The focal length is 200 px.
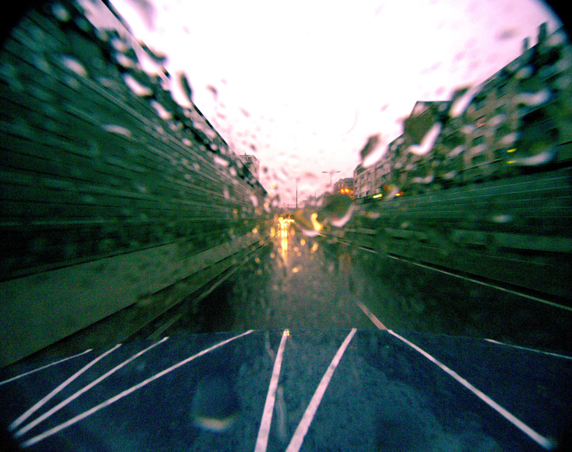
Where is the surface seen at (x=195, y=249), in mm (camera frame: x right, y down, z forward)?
(-2742, 630, 5986)

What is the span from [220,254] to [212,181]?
2939 millimetres

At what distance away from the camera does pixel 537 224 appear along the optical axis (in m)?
11.3

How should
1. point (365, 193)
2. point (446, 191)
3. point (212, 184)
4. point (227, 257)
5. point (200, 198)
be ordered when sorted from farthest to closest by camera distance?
1. point (365, 193)
2. point (446, 191)
3. point (227, 257)
4. point (212, 184)
5. point (200, 198)

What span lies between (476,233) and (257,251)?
1612cm

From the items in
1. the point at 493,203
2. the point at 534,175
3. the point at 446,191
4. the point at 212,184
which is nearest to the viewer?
the point at 212,184

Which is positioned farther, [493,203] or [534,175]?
[493,203]

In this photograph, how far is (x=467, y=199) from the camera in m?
15.7

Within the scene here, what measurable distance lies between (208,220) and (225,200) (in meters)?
2.23

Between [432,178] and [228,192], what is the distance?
4203 centimetres

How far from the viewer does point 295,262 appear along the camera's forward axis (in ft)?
30.1

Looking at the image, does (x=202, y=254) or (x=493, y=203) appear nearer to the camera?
(x=202, y=254)

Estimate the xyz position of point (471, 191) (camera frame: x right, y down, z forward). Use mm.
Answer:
(14068, -2831, 15319)

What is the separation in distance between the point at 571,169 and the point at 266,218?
2344cm

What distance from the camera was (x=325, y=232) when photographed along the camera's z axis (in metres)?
28.9

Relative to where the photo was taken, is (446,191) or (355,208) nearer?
(446,191)

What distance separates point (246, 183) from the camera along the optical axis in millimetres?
13590

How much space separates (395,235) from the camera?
86.0ft

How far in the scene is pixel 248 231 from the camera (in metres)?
14.1

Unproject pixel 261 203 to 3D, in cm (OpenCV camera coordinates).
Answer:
(-272, -261, 2147)

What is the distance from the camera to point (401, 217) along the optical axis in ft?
81.7

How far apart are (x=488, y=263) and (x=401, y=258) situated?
10697 mm

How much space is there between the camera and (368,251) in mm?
12061
